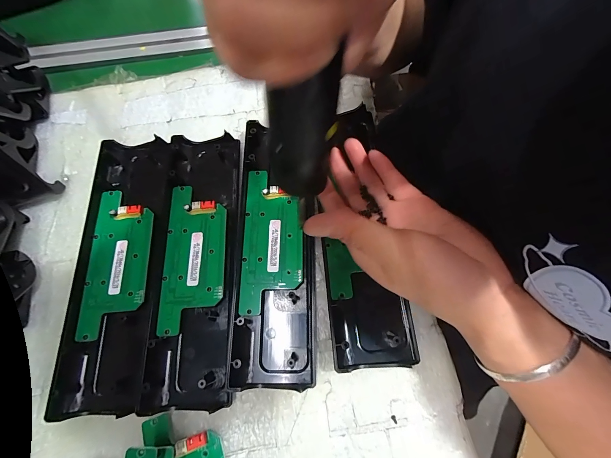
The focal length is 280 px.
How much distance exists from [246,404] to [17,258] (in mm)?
240

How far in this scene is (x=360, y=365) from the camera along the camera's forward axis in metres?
0.223

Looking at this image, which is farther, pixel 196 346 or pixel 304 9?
pixel 196 346

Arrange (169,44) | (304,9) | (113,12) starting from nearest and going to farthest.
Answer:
1. (304,9)
2. (169,44)
3. (113,12)

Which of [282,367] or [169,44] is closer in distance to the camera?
[282,367]

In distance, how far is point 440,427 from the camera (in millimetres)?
211

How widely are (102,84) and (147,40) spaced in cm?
8.8

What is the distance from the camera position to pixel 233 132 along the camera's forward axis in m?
0.311

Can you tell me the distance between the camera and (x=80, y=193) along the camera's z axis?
0.286 metres

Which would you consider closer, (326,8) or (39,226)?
(326,8)

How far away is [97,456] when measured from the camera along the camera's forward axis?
214mm

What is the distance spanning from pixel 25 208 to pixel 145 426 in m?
0.249

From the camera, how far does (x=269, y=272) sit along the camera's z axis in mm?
245

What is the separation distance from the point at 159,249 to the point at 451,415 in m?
0.283

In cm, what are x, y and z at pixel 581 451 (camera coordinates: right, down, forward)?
(16.8, 13.5, 16.9)

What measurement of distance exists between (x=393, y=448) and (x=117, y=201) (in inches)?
12.71

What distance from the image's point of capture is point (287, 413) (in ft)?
0.718

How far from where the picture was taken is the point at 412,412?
21.5cm

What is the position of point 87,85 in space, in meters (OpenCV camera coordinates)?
(-0.270, -0.178, 0.343)

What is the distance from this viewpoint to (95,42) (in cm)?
36.7

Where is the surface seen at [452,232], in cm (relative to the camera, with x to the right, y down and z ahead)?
(9.4, 0.2, 17.7)

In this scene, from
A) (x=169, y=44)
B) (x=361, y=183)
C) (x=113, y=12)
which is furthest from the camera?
(x=113, y=12)

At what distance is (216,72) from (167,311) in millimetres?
279
